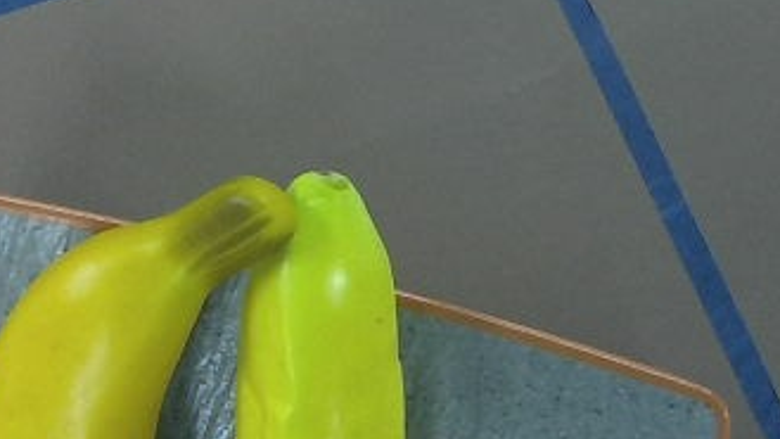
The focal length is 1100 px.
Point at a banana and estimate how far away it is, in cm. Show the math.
Position in the image: (318, 414)
Opposite edges: (236, 418), (402, 409)
Span in the image = √((402 - 236)² + (418 - 409)²) = 166 px
Real span ≈ 3.7 cm
Distance from the camera = focal length × real span / span in the image = 1100 × 3.7 / 166 = 24.5 cm
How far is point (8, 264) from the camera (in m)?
0.259
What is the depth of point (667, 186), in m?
0.355
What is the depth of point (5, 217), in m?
0.259
